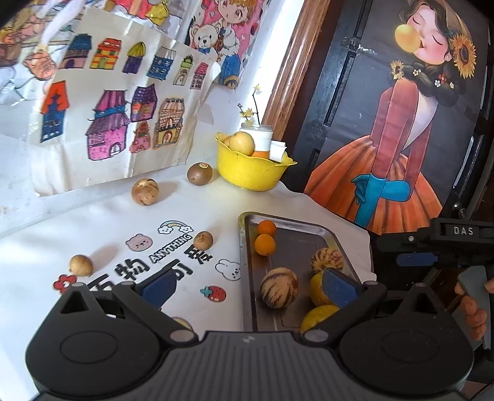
The brown round fruit seen at (199,174) lies, in relation to the metal tray seen at (299,240), on the left side of it in the image.
If the small striped fruit seen at (280,283) were picked up and set down at the brown round fruit seen at (199,174), it would have traveled across the image to the left.
toward the metal tray seen at (299,240), the camera-relative depth direction for the small striped fruit seen at (280,283): farther
Along the camera's depth axis, the yellow bowl seen at (246,171) relative to the small striped fruit seen at (280,283) is farther.
toward the brown round fruit seen at (199,174), the camera-relative depth direction for the small striped fruit seen at (280,283): farther
